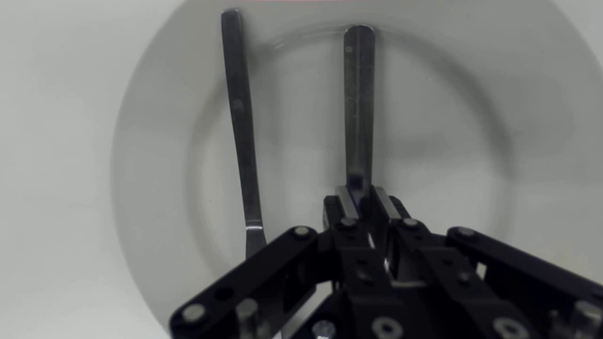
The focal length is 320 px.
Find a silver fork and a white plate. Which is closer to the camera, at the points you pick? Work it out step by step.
Silver fork: at (359, 103), depth ≈ 16.6 cm
White plate: at (155, 188), depth ≈ 18.8 cm
Compare the depths: 16.6 < 18.8
Closer: silver fork
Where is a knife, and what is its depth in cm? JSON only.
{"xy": [243, 117], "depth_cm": 17.0}
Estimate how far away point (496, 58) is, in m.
0.15
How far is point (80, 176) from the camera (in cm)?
21.9
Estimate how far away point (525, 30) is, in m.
0.15
